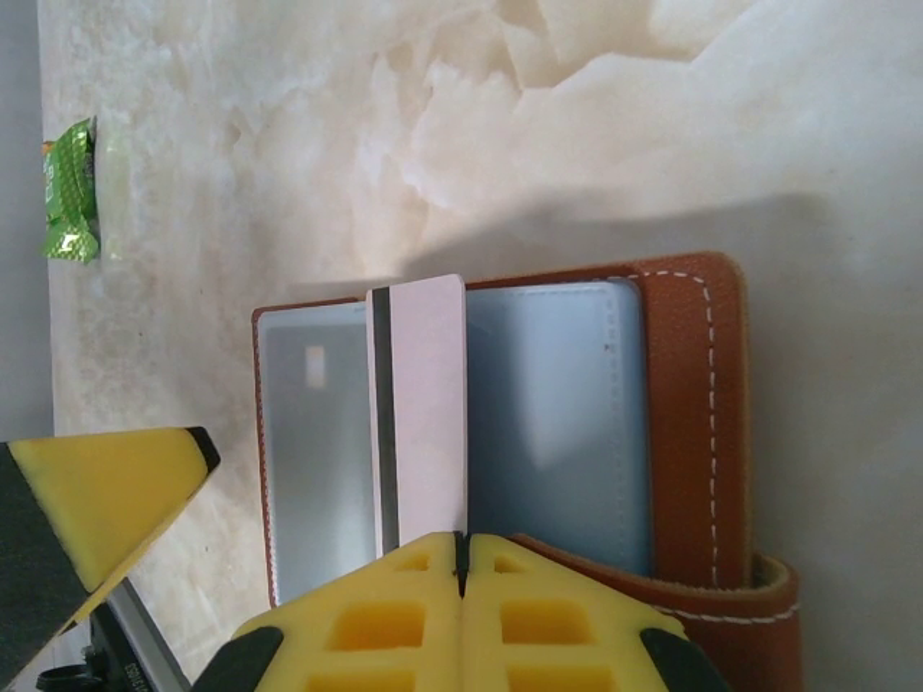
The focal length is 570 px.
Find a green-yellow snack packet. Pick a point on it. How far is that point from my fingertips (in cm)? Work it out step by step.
Where the fingertips would meet: pixel (465, 566), depth ≈ 9.3 cm
Green-yellow snack packet: pixel (68, 183), depth ≈ 33.9 cm
Forward = object depth - fingertip depth = 33.9 - 9.3 = 24.6 cm
Right of the fingertips ≈ -23.8 cm
Down from the fingertips ≈ -13.7 cm
Total distance = √(forward² + right² + down²) = √(24.6² + (-23.8)² + (-13.7)²) = 36.9 cm
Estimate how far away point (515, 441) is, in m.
0.10
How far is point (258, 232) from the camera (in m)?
0.20
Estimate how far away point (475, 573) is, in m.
0.08
